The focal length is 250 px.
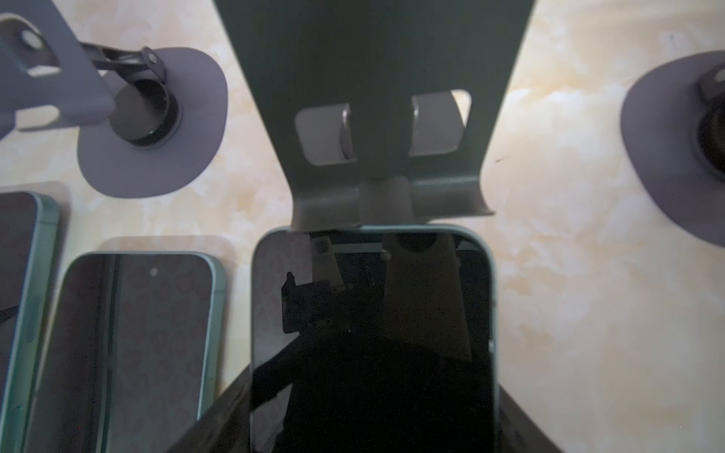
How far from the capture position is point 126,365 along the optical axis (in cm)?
10.0

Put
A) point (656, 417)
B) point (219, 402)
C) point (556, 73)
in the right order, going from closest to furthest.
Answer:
point (219, 402) < point (656, 417) < point (556, 73)

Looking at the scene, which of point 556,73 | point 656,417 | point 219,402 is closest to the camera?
point 219,402

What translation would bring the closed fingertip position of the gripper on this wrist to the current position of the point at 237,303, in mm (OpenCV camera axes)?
(-52, -19, 16)

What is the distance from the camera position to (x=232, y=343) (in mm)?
107

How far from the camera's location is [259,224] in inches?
4.60

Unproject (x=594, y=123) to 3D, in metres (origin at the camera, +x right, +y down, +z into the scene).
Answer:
(0.105, -0.044, 0.113)

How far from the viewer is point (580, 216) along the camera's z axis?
10.6cm

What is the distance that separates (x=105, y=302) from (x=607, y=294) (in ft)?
0.668

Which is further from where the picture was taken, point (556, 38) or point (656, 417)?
point (556, 38)

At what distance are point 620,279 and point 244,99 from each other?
0.184 m

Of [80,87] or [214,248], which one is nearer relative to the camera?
[80,87]

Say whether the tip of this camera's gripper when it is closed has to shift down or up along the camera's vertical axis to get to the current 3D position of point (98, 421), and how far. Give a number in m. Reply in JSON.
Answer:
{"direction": "down", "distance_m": 0.019}

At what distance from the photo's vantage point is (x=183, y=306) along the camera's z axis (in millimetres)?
102

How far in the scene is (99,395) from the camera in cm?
9.9

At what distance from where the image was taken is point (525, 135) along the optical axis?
115mm

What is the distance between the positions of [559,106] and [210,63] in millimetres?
177

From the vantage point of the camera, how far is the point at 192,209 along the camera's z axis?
0.398 ft

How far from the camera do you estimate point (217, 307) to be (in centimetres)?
10.3

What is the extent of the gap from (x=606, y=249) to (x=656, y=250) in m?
0.018

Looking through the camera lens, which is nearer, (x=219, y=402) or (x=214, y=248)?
(x=219, y=402)

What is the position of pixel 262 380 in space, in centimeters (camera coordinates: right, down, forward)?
(-2.9, 4.2, 7.5)

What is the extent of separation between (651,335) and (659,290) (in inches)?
0.67

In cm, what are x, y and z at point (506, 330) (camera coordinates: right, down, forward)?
(5.8, 3.8, 9.9)

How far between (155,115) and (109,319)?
9.0cm

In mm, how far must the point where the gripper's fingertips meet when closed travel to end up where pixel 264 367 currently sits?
36

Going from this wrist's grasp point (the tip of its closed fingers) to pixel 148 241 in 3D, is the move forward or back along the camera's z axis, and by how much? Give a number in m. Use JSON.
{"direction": "forward", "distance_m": 0.026}
